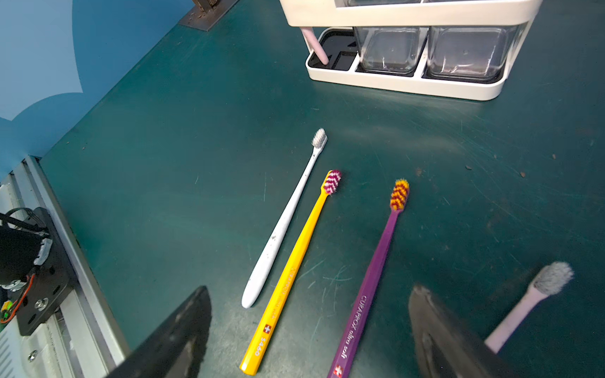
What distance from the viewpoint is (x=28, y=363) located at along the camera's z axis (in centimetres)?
28.5

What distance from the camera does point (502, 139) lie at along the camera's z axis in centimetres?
21.7

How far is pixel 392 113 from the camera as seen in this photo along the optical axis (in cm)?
26.7

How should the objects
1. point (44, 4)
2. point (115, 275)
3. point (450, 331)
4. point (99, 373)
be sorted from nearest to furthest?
point (450, 331)
point (99, 373)
point (115, 275)
point (44, 4)

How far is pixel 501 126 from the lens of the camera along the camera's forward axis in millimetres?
222

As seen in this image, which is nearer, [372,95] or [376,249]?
[376,249]

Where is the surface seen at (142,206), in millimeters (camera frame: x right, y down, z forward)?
(-222, 21, 336)

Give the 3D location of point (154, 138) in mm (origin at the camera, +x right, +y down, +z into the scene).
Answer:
(-248, -81, 395)

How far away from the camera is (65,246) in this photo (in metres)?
0.347

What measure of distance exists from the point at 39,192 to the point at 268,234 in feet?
1.543

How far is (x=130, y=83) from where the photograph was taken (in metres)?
0.519

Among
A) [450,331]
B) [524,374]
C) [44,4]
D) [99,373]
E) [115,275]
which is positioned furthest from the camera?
[44,4]

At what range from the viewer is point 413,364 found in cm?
17.8

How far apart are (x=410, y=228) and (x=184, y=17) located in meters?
0.705

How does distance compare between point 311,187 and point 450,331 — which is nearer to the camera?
point 450,331

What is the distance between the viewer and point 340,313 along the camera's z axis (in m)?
0.206

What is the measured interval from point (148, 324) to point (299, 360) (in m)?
0.166

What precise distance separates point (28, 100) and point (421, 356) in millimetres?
739

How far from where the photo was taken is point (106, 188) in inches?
14.98

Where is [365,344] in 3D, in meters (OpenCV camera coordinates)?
(0.049, 0.109, 0.192)

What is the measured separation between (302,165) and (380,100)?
0.398ft

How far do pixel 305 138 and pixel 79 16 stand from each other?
56.7 centimetres

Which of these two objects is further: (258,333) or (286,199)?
(286,199)
